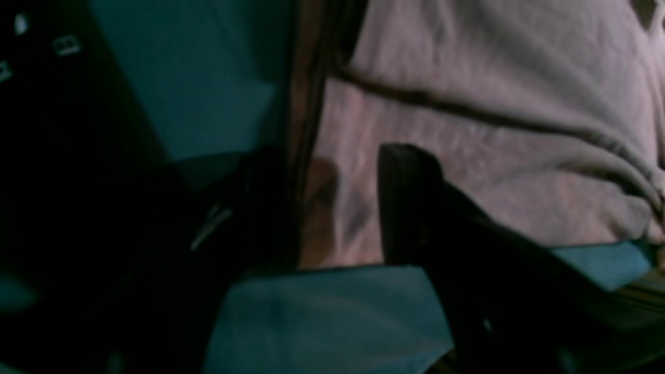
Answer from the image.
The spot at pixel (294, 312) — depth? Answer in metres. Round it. Approximately 0.12 metres
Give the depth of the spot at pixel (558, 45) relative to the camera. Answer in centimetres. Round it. Approximately 19 centimetres
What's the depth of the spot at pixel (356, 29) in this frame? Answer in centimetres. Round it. Approximately 12 centimetres
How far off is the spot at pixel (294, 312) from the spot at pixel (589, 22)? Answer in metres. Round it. Approximately 0.30 metres
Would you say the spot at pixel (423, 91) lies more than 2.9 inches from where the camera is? Yes
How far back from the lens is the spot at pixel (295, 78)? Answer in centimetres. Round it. Approximately 11 centimetres
